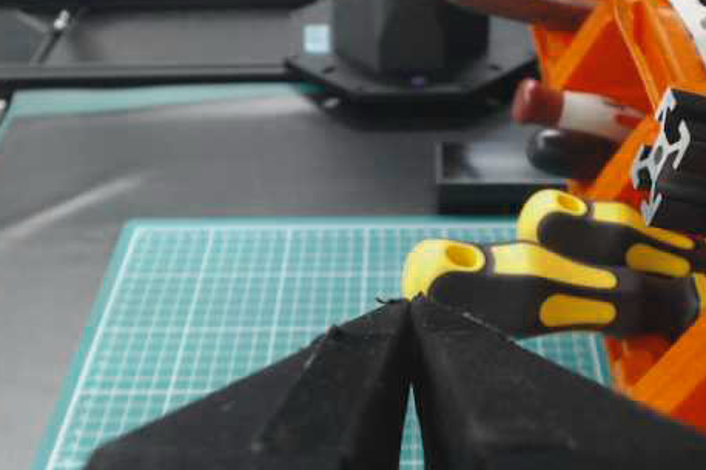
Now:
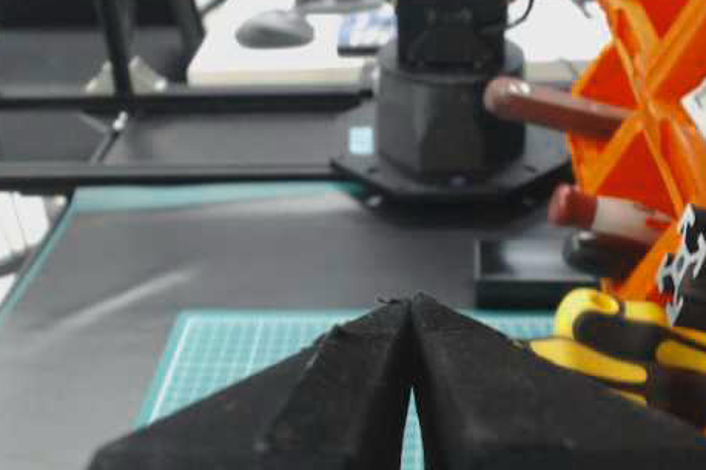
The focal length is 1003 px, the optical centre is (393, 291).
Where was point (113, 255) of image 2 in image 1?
[55, 161]
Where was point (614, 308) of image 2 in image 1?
[581, 210]
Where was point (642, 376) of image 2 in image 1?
[610, 282]
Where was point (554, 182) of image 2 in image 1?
[518, 80]
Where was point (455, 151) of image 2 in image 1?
[415, 49]
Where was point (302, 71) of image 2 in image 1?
out of view
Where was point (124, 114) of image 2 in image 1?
[65, 13]
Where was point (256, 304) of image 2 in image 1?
[208, 212]
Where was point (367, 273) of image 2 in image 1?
[324, 178]
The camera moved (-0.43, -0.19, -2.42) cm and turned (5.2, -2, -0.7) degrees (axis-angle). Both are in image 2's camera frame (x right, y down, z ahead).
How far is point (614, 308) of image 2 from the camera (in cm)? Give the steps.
Same point in image 1: (581, 210)
Lens distortion: small
Without the rotation = (581, 210) rotated by (-5.2, 2, 0.7) degrees = (617, 303)
Shift in y = 303 - 308 = -5 px, too small to triangulate
Depth by eye ≈ 33.6 cm
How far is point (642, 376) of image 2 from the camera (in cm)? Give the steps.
Same point in image 1: (610, 282)
Lens distortion: small
Without the rotation = (610, 282) rotated by (-5.2, 2, 0.7) degrees = (647, 376)
Shift in x = 647 - 642 = 5 px, too small to triangulate
Depth by eye ≈ 32.5 cm
